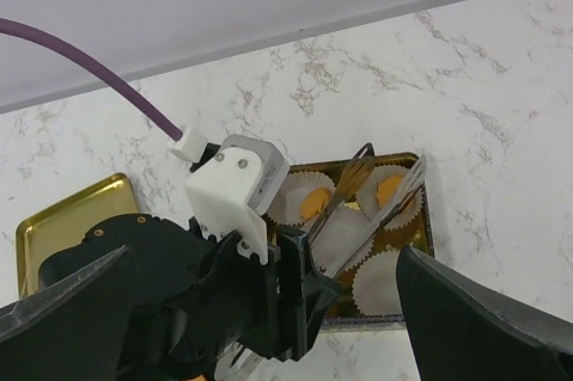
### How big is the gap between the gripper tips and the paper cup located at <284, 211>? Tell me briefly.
The distance from the fingertips to the paper cup located at <284, 211> is 38.6 cm.

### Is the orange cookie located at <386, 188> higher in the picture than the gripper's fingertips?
Yes.

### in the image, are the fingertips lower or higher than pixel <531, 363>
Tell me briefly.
The fingertips are higher in the image.

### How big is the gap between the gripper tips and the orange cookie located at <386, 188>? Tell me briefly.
The distance from the fingertips to the orange cookie located at <386, 188> is 36.6 cm.

